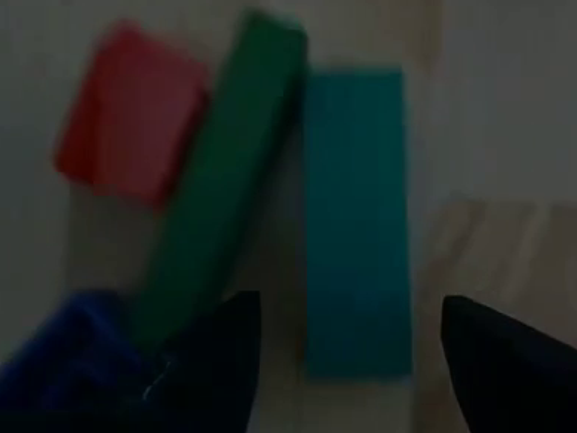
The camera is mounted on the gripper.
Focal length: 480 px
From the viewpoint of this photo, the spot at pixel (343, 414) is 12.0cm away.
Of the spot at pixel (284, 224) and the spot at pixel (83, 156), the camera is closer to the spot at pixel (83, 156).
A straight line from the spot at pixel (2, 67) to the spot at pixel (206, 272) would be 8.3cm long.
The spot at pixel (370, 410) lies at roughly 12.0cm from the camera.
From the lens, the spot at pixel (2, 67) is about 13.1cm away.
